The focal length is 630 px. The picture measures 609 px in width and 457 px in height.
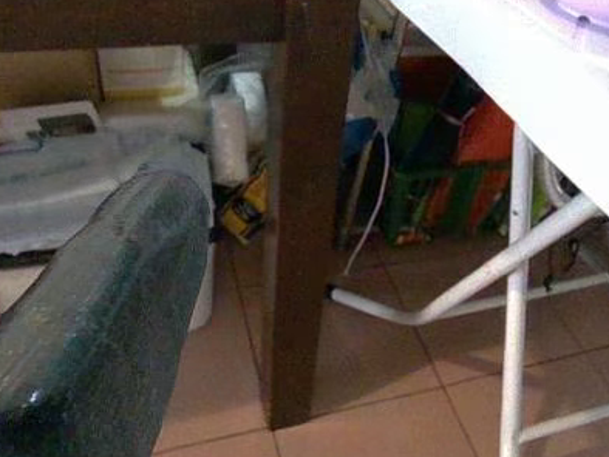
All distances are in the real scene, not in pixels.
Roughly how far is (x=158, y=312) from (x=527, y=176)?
692mm

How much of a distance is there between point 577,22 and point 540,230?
0.309m

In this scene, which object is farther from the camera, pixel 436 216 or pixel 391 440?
pixel 436 216

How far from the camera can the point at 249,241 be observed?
4.094 ft

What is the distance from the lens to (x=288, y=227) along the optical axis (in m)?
0.683

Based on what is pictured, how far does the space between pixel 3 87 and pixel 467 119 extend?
0.728 metres

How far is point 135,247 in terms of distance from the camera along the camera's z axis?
0.255 ft

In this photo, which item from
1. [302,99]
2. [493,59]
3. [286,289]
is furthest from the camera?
[286,289]

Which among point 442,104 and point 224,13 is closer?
point 224,13

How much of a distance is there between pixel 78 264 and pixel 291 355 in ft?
2.565

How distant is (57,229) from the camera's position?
89.6 centimetres

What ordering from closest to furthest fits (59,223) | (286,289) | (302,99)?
(302,99) → (286,289) → (59,223)

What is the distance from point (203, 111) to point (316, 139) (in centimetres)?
50.3

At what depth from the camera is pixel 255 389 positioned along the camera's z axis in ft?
3.312

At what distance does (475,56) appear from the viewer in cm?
39.1

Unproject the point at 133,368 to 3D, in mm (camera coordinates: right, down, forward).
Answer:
(-19, 16, 75)

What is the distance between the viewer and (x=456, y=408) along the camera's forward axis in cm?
98.8

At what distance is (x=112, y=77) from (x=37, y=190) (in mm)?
244

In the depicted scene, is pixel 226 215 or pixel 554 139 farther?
pixel 226 215

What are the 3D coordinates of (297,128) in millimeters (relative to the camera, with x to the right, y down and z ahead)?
(-5, -95, 594)

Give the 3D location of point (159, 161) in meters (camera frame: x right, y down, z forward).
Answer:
(-0.219, -0.105, 0.988)

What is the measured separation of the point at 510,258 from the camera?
70.1cm

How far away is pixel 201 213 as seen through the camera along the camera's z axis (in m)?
0.101
